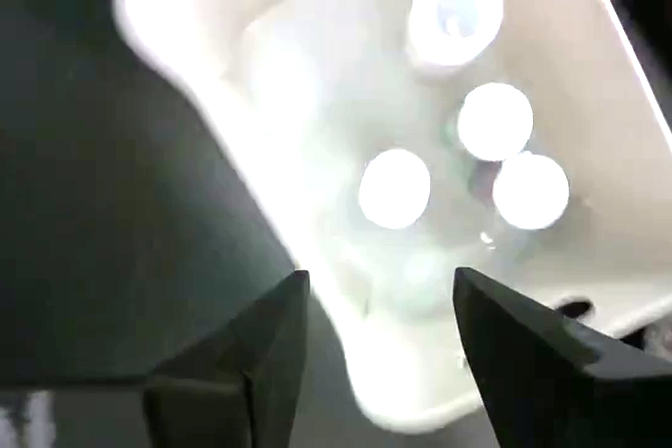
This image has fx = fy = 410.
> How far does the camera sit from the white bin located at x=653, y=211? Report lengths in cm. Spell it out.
fifteen centimetres
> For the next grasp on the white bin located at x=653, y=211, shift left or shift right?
right
